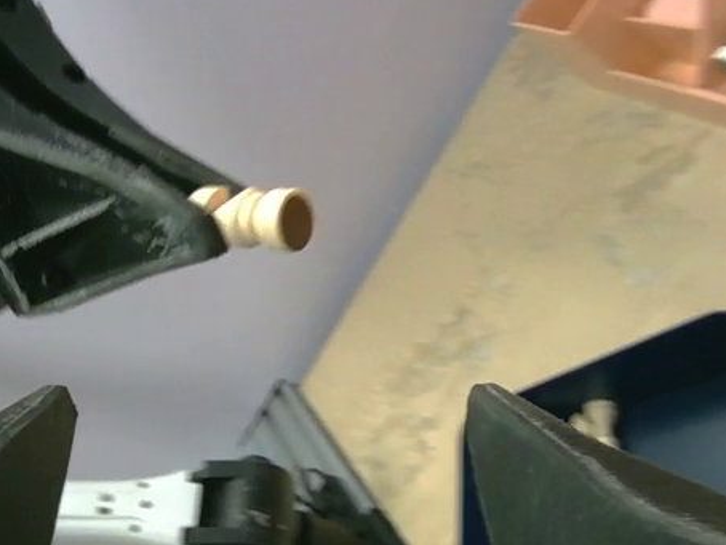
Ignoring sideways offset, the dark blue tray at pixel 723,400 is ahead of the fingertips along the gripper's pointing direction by 115 mm.
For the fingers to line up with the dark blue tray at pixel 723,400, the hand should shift 237 mm right.
